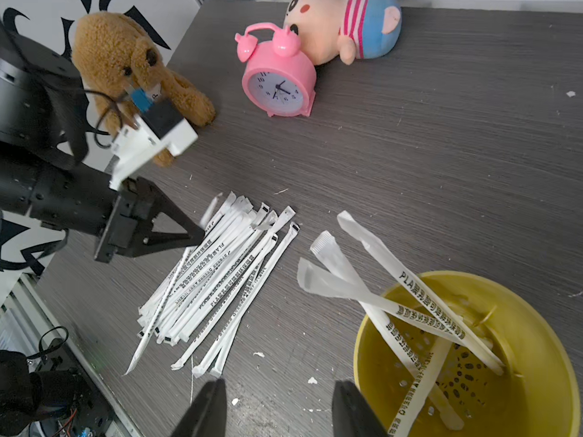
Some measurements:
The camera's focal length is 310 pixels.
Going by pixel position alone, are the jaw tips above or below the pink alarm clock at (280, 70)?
below

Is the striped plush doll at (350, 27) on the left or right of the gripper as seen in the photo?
right

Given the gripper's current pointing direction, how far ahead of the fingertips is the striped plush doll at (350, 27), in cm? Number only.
41.8

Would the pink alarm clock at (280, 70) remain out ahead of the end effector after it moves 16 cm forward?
yes

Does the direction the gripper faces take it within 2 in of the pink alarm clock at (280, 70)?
no

